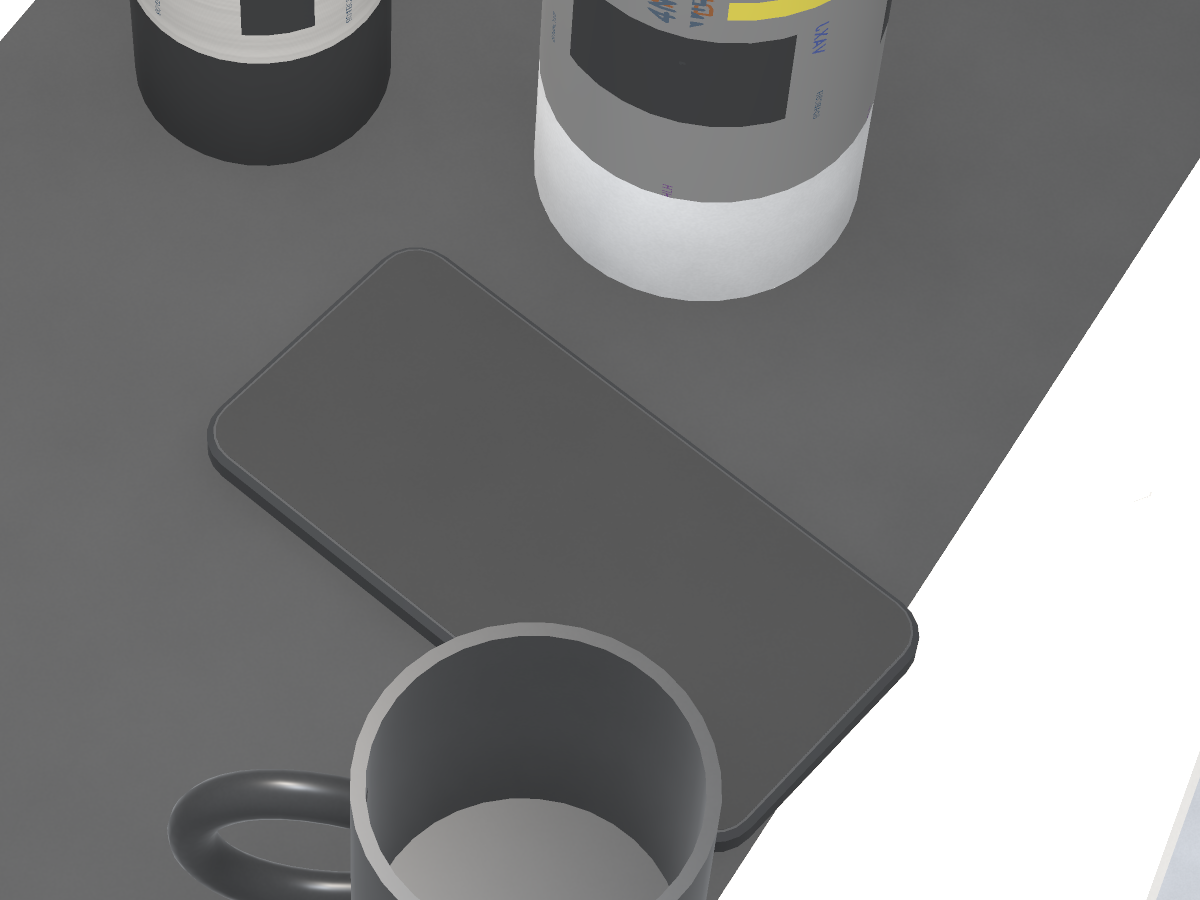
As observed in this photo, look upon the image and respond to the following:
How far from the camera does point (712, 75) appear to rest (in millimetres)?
885

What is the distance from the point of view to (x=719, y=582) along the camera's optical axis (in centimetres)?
91.3

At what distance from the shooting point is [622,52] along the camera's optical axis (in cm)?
88.9

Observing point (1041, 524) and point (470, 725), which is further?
point (1041, 524)

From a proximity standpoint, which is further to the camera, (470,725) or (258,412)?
(258,412)

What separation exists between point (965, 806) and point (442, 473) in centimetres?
13.5

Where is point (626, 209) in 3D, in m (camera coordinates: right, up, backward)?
(0.006, 0.053, -0.936)

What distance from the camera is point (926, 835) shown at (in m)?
0.893

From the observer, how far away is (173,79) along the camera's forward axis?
95.6 centimetres

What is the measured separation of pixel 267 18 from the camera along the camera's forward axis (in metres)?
0.925

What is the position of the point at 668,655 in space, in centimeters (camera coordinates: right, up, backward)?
(1.5, -4.4, -90.3)

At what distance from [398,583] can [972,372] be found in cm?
14.3

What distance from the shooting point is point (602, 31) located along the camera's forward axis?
0.889 meters

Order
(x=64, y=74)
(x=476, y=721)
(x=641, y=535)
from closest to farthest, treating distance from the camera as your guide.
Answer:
(x=476, y=721)
(x=641, y=535)
(x=64, y=74)

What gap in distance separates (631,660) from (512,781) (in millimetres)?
68

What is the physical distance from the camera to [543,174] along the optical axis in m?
0.962

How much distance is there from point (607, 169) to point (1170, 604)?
0.513ft

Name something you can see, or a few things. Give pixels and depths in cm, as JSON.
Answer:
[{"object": "phone", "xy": [558, 517], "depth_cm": 91.9}]
